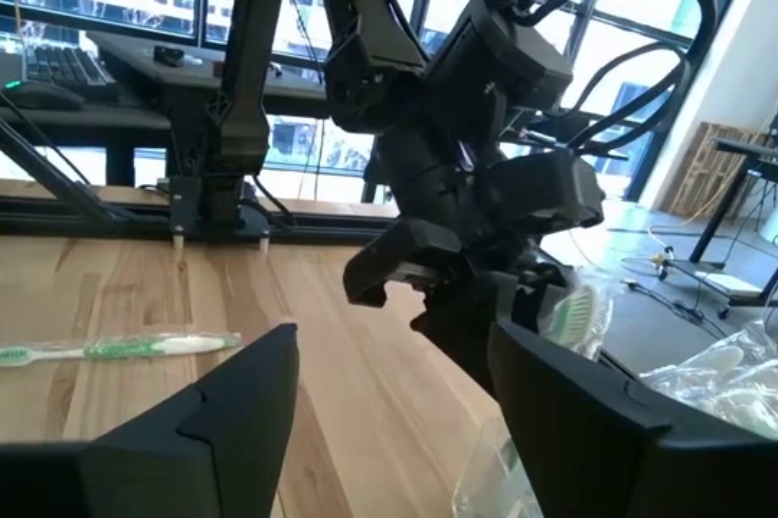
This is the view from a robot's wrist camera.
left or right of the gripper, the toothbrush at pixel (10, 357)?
Left

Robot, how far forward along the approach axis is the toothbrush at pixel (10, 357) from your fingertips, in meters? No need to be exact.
0.21 meters

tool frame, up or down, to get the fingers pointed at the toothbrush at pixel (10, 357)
Down

